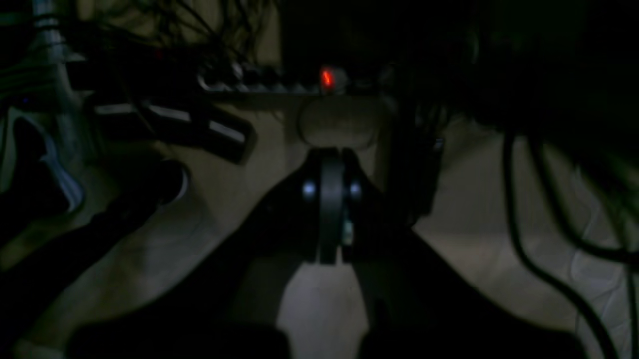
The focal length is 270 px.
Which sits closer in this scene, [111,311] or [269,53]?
[269,53]

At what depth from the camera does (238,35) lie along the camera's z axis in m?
0.603

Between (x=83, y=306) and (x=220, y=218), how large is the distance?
708 mm

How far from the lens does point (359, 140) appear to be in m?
0.755

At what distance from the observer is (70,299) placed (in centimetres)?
100.3

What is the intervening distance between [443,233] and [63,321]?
1454mm

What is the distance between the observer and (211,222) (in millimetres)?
865

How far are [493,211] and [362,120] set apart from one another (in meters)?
0.451

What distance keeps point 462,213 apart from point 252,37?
70.6 cm

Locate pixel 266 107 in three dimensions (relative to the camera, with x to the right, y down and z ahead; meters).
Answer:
(-0.155, -0.198, 0.722)

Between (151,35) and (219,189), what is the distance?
1.381 feet

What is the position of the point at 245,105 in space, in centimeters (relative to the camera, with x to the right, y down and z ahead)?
(-21.1, -20.5, 72.1)

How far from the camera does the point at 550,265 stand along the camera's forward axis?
0.779 metres

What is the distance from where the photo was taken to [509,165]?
0.691 metres

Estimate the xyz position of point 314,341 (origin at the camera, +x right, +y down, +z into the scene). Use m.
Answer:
(-0.031, 0.490, 0.830)

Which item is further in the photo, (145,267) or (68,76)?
(145,267)

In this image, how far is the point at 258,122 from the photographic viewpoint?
74.0cm

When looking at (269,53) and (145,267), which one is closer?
(269,53)

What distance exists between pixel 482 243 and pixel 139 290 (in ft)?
3.851

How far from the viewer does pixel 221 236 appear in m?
0.885

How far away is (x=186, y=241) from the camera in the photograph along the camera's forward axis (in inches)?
35.22
